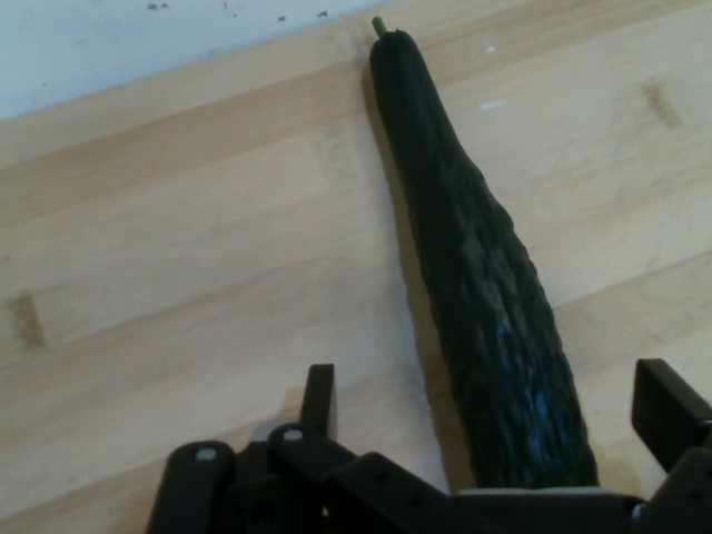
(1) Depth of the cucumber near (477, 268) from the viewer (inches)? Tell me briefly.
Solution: From where the picture was taken, the cucumber near (477, 268) is about 8.2 in away.
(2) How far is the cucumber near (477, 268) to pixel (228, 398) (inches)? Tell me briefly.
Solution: The direct distance between the cucumber near (477, 268) and pixel (228, 398) works out to 3.7 in.
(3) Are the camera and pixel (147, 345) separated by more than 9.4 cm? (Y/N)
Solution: Y
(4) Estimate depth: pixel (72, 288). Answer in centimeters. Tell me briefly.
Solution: The camera sees pixel (72, 288) at a depth of 23.8 cm.
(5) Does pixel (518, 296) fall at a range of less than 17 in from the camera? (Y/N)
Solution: Y
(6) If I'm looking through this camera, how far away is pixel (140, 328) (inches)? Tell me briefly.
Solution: The distance between the lens and pixel (140, 328) is 9.2 in.
